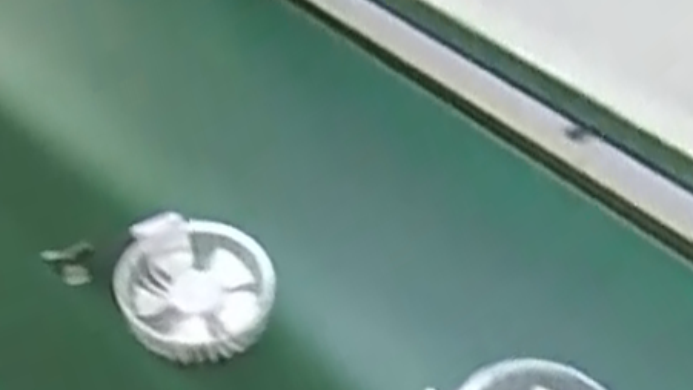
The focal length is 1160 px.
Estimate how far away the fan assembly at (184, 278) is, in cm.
69.7
